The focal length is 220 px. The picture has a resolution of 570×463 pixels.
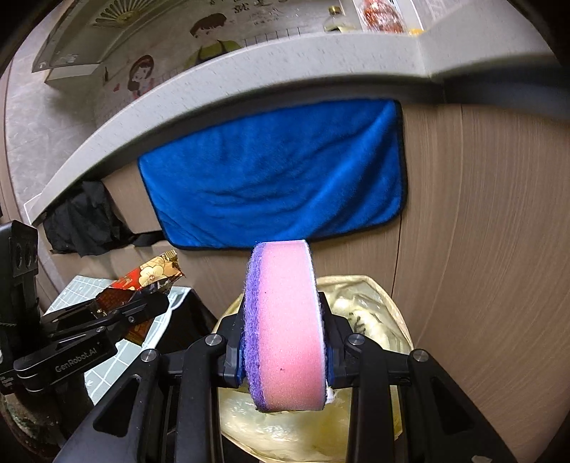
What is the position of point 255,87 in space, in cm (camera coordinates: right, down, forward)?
(-2.9, -16.0, 18.6)

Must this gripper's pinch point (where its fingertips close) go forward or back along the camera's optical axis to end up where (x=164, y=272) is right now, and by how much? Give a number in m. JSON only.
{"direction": "forward", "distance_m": 0.029}

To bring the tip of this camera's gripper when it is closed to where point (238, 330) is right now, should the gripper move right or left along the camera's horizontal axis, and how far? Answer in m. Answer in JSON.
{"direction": "left", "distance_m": 0.020}

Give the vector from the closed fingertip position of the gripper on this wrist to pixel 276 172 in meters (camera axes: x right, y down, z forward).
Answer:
(-0.009, -0.116, 0.115)

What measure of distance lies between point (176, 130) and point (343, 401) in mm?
379

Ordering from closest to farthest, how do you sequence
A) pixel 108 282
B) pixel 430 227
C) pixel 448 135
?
pixel 448 135
pixel 430 227
pixel 108 282

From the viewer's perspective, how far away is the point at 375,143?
20.6 centimetres

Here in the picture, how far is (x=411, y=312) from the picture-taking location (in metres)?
0.325

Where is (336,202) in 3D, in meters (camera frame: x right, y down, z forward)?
(0.061, -0.045, 0.247)

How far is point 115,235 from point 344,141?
41.3 cm

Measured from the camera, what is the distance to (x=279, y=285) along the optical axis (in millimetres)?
83

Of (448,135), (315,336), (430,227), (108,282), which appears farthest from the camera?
(108,282)

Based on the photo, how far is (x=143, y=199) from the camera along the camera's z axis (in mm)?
309

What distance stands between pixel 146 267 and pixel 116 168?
268mm

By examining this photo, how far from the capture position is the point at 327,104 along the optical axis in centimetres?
20.0

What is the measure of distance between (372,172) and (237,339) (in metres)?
0.219

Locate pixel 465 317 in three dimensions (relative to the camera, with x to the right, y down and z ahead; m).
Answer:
(0.192, 0.080, 0.163)

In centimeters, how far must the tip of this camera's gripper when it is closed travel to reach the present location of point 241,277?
23.4

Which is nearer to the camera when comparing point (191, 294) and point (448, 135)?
point (448, 135)

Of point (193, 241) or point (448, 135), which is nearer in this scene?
point (448, 135)

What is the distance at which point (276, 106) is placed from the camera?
212 millimetres

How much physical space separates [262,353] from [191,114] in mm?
268

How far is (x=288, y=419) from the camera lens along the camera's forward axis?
0.486 feet

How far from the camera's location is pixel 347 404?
17.0 cm

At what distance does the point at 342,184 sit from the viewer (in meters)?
0.236

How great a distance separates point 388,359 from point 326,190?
0.204m

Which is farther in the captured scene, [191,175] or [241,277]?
[241,277]
